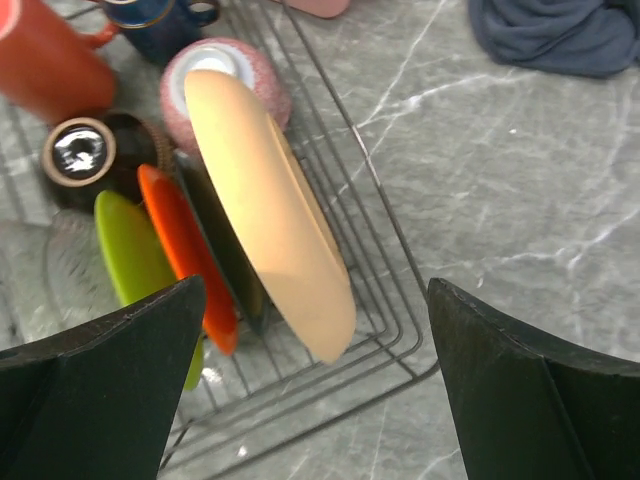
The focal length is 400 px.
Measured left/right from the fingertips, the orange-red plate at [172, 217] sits 9.3 cm to the left.
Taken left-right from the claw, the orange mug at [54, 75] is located 20.8 cm to the left.
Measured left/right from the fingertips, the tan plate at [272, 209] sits 1.9 cm to the left.
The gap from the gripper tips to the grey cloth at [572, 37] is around 40.1 cm.
